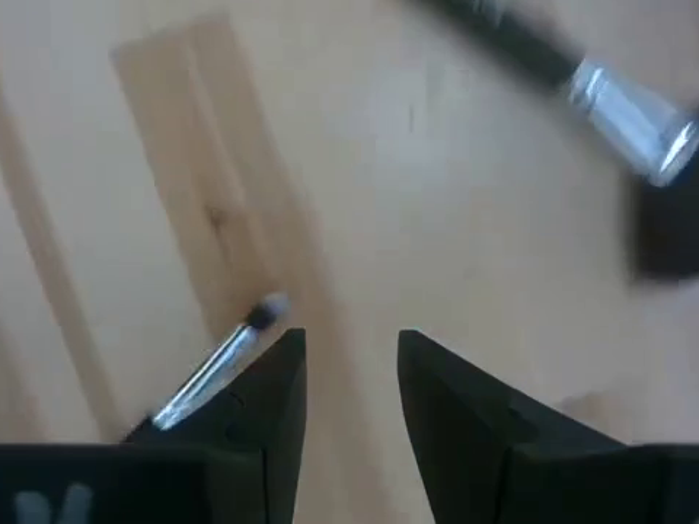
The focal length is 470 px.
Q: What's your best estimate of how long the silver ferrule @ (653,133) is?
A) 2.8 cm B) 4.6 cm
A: B
